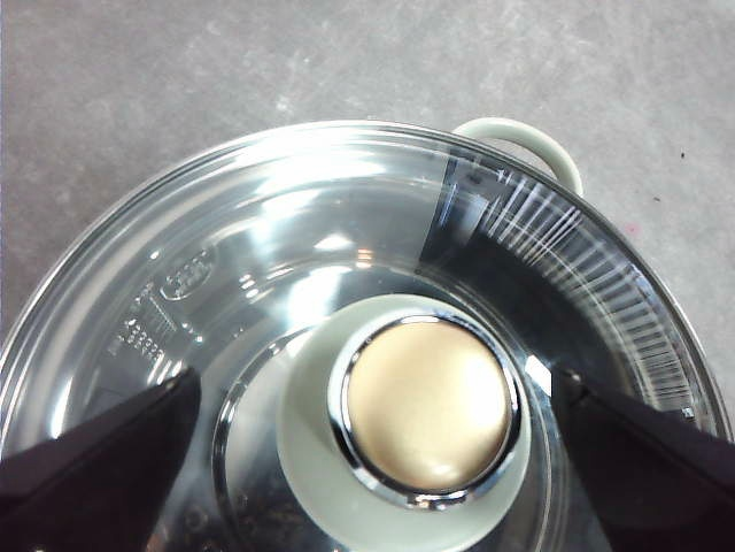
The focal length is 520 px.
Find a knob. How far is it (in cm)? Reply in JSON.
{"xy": [427, 418], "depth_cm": 12.4}
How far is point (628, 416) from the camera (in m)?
0.100
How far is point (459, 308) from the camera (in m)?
0.271
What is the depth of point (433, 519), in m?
0.134
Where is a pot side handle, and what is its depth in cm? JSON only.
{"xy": [517, 138], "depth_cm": 25.2}
